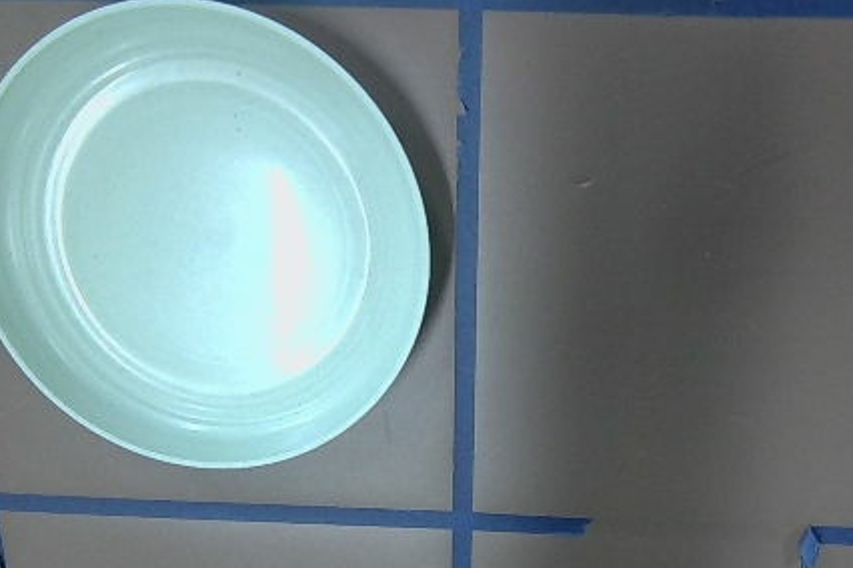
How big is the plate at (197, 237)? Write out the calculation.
Real size ≈ 19.5 cm
Opposite edges: (22, 60), (369, 406)
Apparent size = √((369 − 22)² + (406 − 60)²) = 490 px
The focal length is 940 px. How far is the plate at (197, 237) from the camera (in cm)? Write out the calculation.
Depth = focal length × real size / apparent size = 940 × 19.5 / 490 = 37.4 cm
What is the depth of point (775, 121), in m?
0.390
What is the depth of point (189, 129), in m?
0.391
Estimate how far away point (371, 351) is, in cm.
41.3
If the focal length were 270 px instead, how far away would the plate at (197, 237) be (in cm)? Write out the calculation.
Depth = focal length × real size / apparent size = 270 × 19.5 / 490 = 10.7 cm
